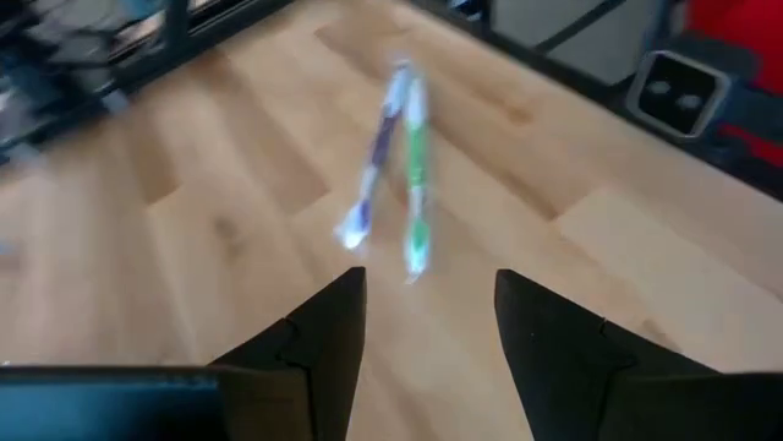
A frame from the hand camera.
Relative to the gripper, the toothbrush at x=355, y=227 is on the left.
The approach depth from the fingertips to the toothbrush at x=355, y=227 is about 13.6 cm.
